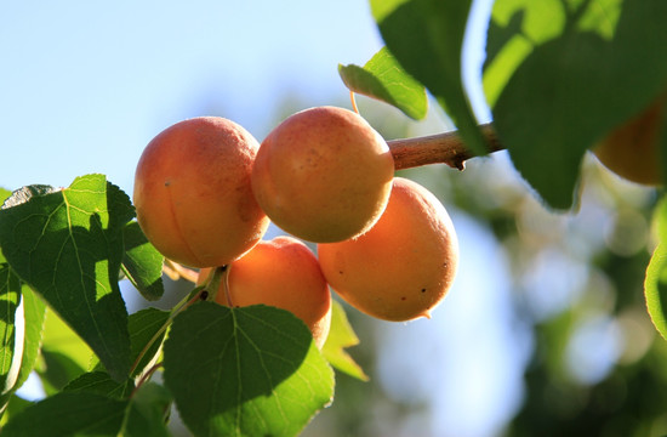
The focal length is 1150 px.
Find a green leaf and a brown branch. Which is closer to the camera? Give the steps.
Green leaf: at (30, 333), depth ~ 39.4 cm
Brown branch: at (438, 149), depth ~ 35.4 cm
Comparison: 35.4 < 39.4
Closer: brown branch
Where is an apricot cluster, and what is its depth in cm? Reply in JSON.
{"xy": [308, 204], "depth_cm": 33.2}
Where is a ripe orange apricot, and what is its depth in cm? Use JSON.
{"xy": [199, 192], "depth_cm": 34.7}
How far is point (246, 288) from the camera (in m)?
0.386
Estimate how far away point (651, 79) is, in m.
0.251
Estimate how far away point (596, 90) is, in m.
0.254
